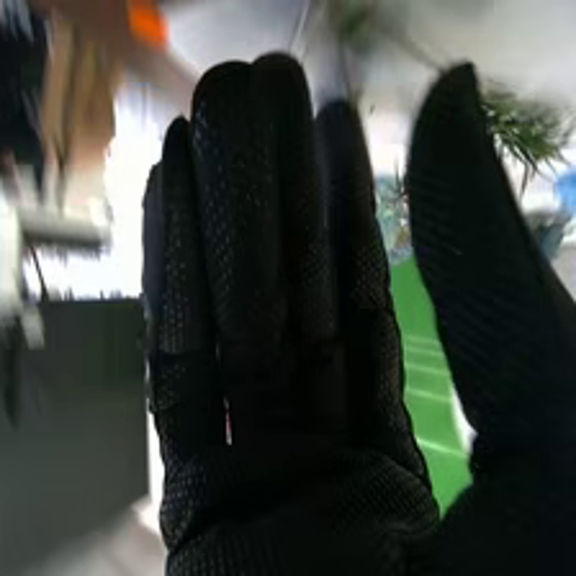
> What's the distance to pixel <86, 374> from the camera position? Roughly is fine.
70 cm.
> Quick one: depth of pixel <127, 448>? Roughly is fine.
79 cm.
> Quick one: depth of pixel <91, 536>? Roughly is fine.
72 cm.
